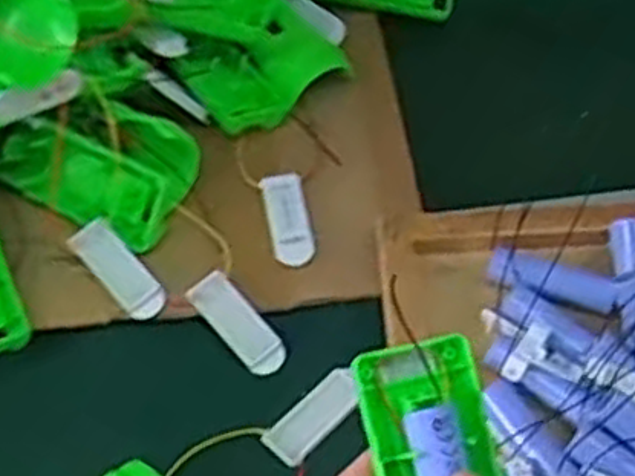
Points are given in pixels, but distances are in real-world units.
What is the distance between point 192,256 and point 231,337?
5.3 centimetres

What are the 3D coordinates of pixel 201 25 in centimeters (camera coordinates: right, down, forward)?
(-6.5, -11.9, 58.3)

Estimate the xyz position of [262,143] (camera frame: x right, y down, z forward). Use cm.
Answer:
(-3.1, -5.4, 59.3)

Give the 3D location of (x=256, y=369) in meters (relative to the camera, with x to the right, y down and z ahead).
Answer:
(-0.030, 0.066, 0.518)

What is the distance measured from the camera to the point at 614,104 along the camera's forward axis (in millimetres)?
1090

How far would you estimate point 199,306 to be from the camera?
52.9 cm

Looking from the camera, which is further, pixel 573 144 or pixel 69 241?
pixel 573 144

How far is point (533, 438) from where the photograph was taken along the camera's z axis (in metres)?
0.47

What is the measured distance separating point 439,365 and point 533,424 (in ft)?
0.39

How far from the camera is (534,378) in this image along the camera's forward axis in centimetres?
48.5

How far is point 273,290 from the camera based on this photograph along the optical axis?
1.782ft

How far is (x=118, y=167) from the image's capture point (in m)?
0.54

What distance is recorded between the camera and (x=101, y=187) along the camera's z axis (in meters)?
0.55

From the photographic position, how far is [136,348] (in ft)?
1.71

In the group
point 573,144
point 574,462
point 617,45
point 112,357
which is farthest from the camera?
point 573,144

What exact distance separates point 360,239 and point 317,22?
15.8 centimetres

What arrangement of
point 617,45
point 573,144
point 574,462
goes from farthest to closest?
point 573,144 → point 617,45 → point 574,462

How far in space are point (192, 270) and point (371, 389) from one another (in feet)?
0.68

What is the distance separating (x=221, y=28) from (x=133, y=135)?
86 millimetres

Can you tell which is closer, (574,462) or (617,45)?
(574,462)

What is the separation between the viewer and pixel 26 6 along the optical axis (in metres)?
0.51

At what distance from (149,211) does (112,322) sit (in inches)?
2.44

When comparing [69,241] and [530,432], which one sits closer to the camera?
[530,432]
